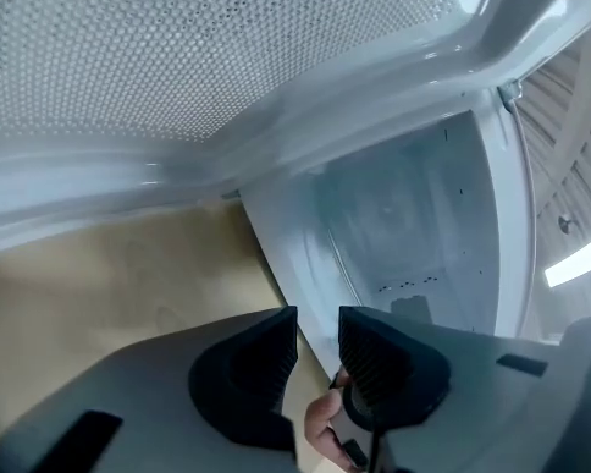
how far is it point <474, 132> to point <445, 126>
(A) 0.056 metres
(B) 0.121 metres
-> A
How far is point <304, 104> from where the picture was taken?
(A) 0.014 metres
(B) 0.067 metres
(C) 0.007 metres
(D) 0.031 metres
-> B
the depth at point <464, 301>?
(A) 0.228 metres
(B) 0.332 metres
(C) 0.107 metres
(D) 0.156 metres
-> A
